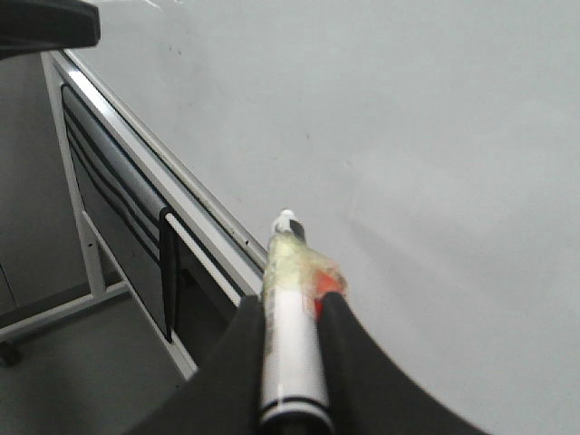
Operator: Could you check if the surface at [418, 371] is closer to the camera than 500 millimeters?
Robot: yes
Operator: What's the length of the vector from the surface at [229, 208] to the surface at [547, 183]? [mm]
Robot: 284 millimeters
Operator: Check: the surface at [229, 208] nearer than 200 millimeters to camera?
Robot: no
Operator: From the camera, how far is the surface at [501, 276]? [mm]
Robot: 210 millimeters
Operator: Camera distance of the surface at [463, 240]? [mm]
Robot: 220 millimeters
